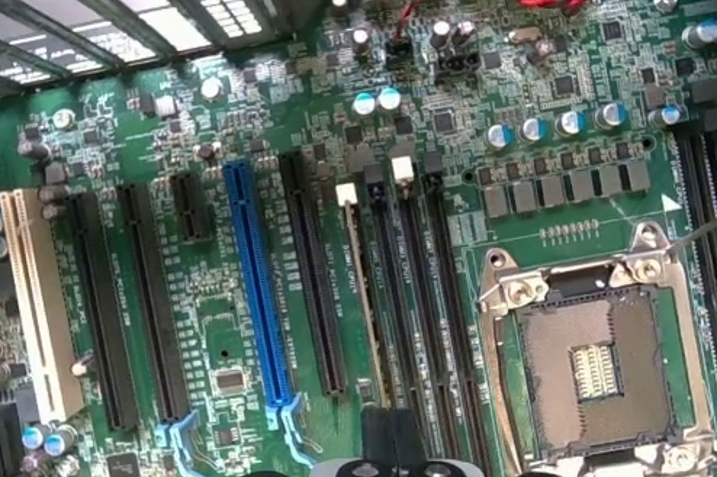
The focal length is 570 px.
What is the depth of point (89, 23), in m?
0.171
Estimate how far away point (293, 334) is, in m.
0.216
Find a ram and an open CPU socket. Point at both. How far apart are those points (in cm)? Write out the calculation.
Ram: at (365, 296), depth ≈ 21.1 cm
Open CPU socket: at (592, 367), depth ≈ 21.1 cm
Difference across the image ≈ 8.9 cm
Depth difference = 21.1 − 21.1 = 0.0 cm
Straight-line distance = √(difference across the image² + depth difference²) = √(8.9² + 0.0²) = 8.9 cm
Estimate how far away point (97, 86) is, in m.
0.219
